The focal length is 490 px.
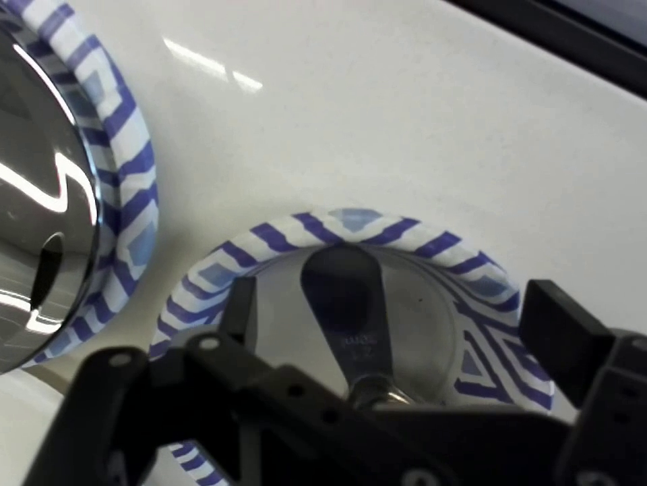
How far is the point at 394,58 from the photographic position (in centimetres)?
17.2

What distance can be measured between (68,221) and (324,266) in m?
0.097

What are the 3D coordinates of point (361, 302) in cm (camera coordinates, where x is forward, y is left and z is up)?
(20.8, -1.6, -2.5)

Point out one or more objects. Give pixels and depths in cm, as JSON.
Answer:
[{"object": "patterned bowl", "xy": [422, 324], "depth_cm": 21.3}, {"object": "table", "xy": [332, 121], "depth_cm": 18.0}, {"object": "metal spoon", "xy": [346, 304], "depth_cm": 20.8}]

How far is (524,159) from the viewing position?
0.185m

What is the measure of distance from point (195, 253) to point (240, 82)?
0.071 meters

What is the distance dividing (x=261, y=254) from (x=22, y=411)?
0.163 metres

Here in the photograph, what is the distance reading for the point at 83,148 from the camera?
140mm

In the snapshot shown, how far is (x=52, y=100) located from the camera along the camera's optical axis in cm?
13.5

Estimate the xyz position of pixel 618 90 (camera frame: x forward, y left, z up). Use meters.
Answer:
(0.176, -0.100, 0.052)

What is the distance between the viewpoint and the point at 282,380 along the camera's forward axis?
0.094 m

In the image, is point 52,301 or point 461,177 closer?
point 52,301

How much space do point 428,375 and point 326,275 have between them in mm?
68

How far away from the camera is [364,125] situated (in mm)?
180

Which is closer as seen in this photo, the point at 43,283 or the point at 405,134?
the point at 43,283

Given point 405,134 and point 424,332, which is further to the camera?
point 424,332

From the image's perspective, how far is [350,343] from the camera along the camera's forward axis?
21.6 centimetres

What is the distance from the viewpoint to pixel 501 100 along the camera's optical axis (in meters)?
0.177
